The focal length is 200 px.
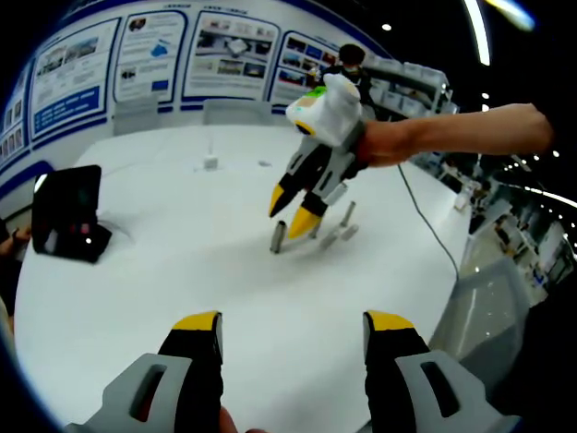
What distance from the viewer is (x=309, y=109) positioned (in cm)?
17.3

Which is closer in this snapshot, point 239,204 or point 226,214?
point 226,214

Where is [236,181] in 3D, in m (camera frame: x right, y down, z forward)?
(-0.124, -0.085, 0.456)

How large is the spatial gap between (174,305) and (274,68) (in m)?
2.422

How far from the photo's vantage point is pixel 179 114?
5.211 feet

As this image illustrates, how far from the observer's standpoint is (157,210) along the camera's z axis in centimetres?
31.1

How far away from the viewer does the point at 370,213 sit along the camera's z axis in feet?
1.574

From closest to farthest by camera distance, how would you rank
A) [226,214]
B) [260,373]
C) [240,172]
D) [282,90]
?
[260,373] < [226,214] < [240,172] < [282,90]

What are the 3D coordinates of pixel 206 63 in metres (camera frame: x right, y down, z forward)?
(-0.815, -1.533, 1.379)

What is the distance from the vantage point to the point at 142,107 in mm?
1170

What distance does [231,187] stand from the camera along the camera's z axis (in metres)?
0.427

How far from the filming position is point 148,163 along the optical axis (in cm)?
44.5

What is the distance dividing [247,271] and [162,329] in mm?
141

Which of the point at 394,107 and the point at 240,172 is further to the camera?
the point at 394,107

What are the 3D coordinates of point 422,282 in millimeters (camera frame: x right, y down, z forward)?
(268, 129, 309)

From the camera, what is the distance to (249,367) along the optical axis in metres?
0.155

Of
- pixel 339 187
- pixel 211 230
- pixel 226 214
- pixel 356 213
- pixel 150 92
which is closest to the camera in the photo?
pixel 339 187

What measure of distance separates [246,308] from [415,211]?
0.634 metres

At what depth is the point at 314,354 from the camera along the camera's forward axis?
0.180 meters

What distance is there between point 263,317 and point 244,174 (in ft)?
1.236

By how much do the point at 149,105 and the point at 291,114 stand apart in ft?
6.000

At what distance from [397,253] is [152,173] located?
616 millimetres

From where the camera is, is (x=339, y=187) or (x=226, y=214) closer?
(x=339, y=187)
